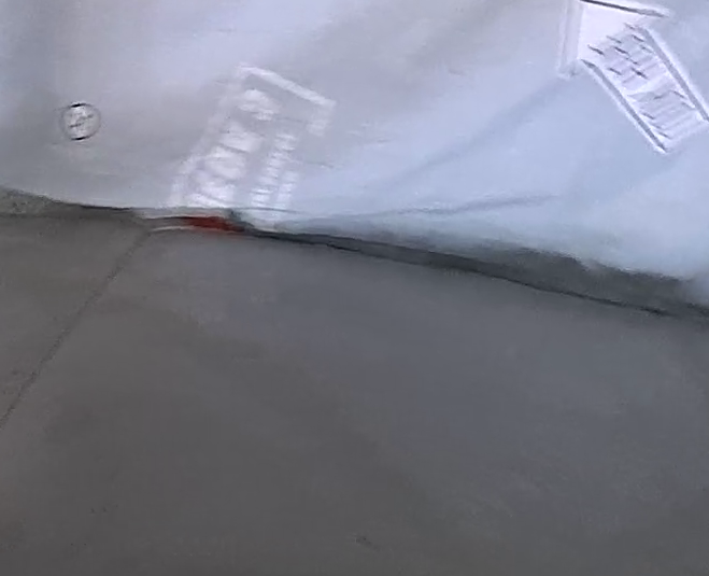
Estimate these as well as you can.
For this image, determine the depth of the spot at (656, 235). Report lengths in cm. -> 57.5 centimetres
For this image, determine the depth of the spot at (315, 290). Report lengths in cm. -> 58.1 centimetres
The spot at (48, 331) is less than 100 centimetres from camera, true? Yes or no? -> yes
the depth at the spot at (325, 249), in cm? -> 63.4 centimetres
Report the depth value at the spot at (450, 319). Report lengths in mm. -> 564 millimetres
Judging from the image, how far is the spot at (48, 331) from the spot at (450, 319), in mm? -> 281 millimetres
